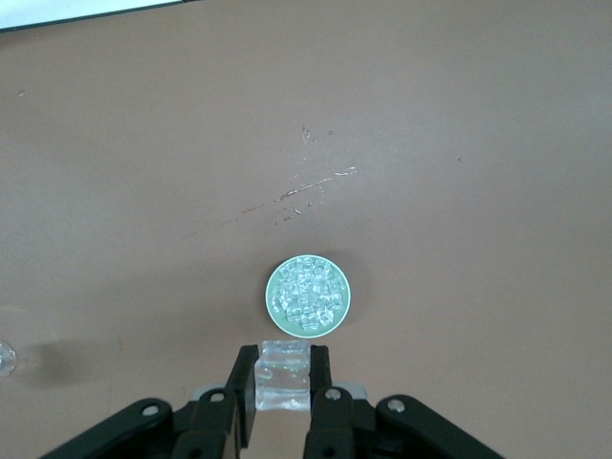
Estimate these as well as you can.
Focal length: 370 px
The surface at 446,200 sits 63.0 cm from the camera.
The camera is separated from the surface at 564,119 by 62.1 cm.
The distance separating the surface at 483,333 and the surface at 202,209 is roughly 53.5 cm.
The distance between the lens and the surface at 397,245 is 63.4 cm.
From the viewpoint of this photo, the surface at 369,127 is 61.8 cm away.
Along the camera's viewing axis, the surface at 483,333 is 65.0 cm out.
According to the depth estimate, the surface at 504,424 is 66.6 cm from the camera.
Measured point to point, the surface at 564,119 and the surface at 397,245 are 35.5 cm apart.
